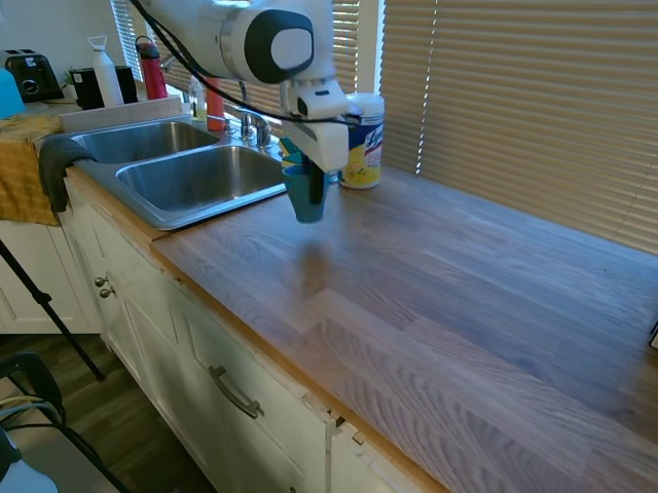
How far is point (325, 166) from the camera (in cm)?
59.5
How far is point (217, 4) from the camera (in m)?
0.53
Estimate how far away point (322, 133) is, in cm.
56.9
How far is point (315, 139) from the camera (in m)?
0.61
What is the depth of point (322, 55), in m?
0.57
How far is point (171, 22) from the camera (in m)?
0.51
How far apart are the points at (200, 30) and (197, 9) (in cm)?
2.9
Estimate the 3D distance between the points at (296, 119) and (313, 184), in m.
0.11
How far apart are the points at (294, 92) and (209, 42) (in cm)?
12.8
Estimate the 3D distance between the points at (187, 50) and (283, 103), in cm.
14.7
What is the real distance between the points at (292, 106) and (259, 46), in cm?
12.4
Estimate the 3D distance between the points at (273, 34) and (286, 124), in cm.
24.5
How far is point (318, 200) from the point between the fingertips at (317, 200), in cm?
1.0
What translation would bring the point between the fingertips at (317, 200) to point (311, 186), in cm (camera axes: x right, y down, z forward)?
-1.0, -2.2, -2.7
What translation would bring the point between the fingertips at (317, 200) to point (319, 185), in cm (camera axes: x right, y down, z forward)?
0.5, -2.3, -3.2
